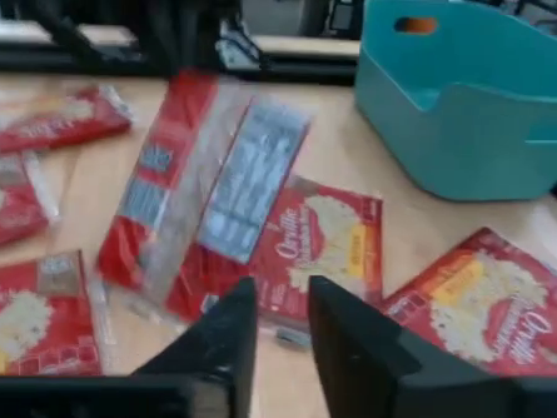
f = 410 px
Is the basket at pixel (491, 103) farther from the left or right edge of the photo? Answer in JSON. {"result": "left"}
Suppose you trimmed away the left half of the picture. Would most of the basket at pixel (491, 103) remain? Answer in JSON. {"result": "yes"}
